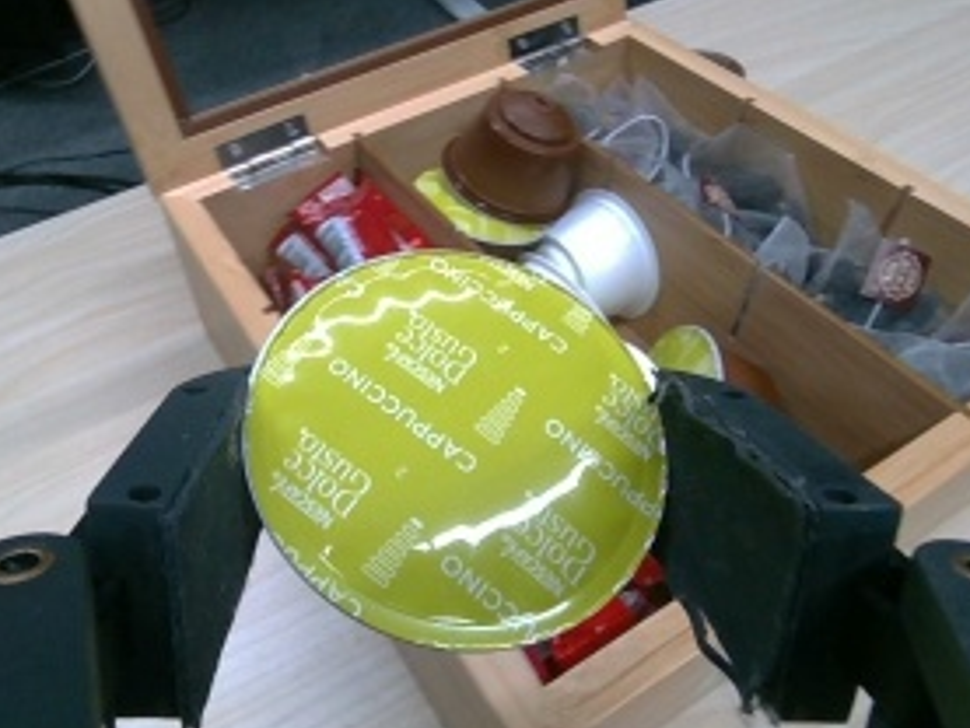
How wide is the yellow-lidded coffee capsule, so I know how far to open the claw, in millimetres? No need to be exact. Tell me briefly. Around 47 mm across.
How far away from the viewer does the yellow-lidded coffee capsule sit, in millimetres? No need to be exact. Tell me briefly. Roughly 82 mm.
